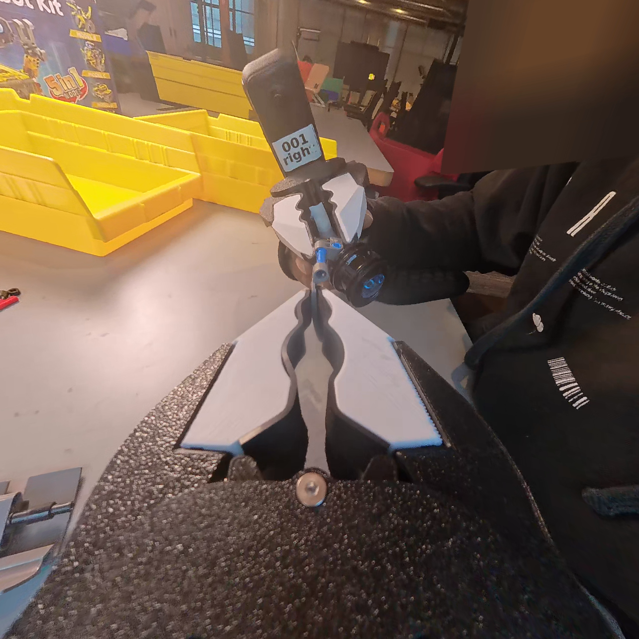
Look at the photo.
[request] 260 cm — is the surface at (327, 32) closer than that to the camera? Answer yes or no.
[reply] no
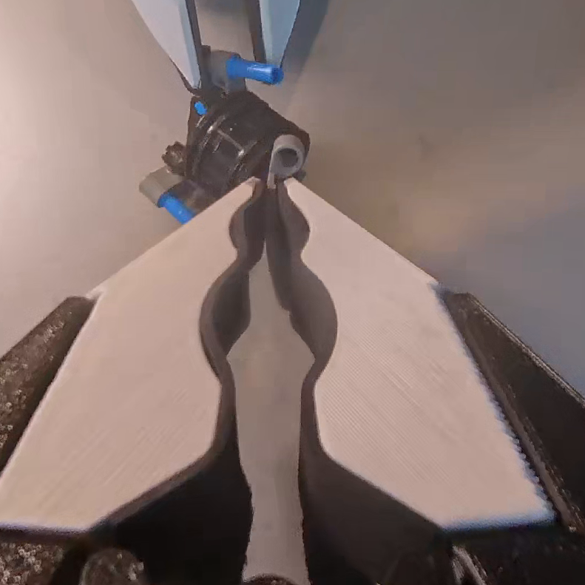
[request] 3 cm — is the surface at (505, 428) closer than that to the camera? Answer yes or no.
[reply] no
